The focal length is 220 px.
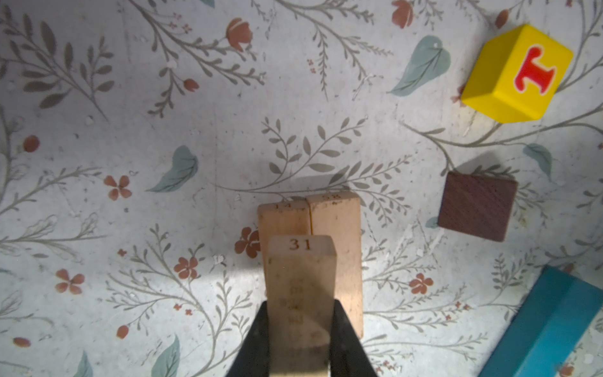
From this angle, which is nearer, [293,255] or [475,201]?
[293,255]

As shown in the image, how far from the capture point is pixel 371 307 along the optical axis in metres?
0.13

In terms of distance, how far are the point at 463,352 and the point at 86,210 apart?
0.778ft

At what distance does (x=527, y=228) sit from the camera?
5.27 inches

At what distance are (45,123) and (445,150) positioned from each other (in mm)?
194

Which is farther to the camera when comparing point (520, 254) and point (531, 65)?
point (520, 254)

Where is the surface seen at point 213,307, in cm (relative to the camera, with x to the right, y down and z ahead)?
(-4.9, 6.2, 12.0)

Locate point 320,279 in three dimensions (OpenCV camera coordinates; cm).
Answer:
(0.7, 3.0, 7.6)

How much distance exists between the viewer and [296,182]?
113 millimetres

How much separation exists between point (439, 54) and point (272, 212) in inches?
4.35

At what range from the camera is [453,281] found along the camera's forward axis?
5.31 inches

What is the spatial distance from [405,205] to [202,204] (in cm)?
11.0

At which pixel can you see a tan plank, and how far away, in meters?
(301,270), 0.075 meters

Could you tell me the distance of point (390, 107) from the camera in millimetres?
111

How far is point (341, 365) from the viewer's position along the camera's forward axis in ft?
0.22

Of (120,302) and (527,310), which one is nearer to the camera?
(120,302)

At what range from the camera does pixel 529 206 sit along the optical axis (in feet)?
0.43

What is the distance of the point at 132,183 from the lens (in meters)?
0.10
